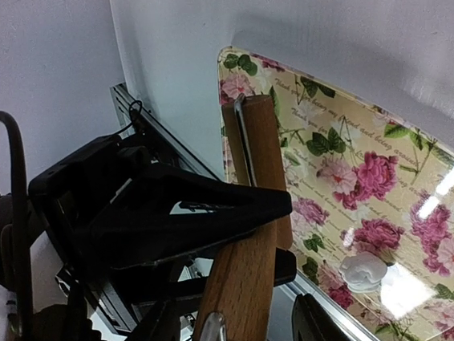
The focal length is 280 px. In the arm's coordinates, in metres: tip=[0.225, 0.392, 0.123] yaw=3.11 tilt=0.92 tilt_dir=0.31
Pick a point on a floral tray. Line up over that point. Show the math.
Floral tray: at (375, 186)
Where the gripper would land: (398, 164)
Error right in the picture ≈ -0.008 m
Error up in the picture ≈ -0.025 m
Picture right, in the arm's axes = (cos(yaw), sin(yaw)) = (cos(3.11), sin(3.11)) = (-1.000, 0.032)
Picture up, in the arm's axes = (-sin(yaw), cos(yaw)) = (-0.032, -1.000)
Move = error right * picture right + error up * picture up = -0.008 * (-1.000, 0.032) + (-0.025) * (-0.032, -1.000) = (0.009, 0.025) m
New position = tip + move = (0.225, 0.392) + (0.009, 0.025) = (0.234, 0.417) m
Distance to move = sqrt(0.009^2 + 0.025^2) = 0.027 m
Already lined up (within 0.02 m)? 0.027 >= 0.02, so no
